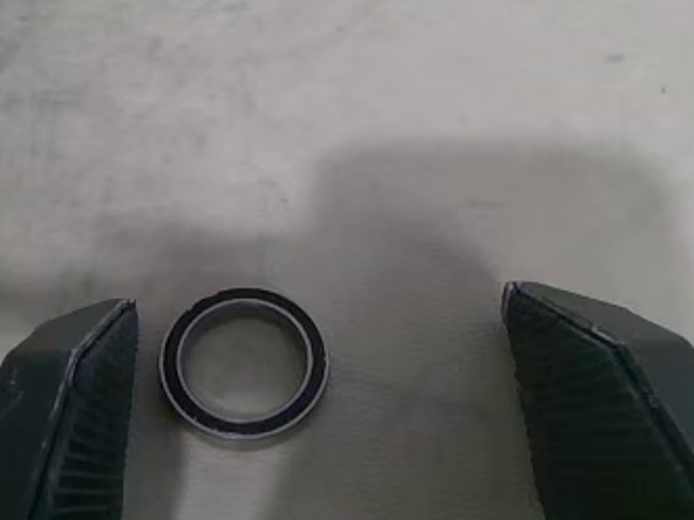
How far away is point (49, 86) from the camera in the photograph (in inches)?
4.81

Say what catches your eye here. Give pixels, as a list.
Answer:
- small ring [243,364]

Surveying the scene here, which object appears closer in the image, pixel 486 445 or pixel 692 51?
pixel 486 445

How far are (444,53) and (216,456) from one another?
72 millimetres

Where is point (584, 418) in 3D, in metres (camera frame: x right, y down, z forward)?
(0.024, 0.016, 0.087)

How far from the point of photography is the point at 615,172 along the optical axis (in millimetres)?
122

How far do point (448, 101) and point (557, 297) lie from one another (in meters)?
0.039

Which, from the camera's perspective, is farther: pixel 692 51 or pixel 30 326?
pixel 692 51

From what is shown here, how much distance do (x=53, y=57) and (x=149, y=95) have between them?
0.018 m

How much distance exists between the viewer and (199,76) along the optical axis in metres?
0.126

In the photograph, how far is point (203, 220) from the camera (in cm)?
11.3

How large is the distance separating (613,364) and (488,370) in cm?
2.6

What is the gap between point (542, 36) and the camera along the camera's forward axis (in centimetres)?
13.4

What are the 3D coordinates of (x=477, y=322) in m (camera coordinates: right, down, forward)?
(0.017, 0.008, 0.109)

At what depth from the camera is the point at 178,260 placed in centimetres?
10.9

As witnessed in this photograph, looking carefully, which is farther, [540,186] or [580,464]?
[540,186]

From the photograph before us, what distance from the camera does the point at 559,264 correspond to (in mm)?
114

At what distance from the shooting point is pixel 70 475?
0.224 ft
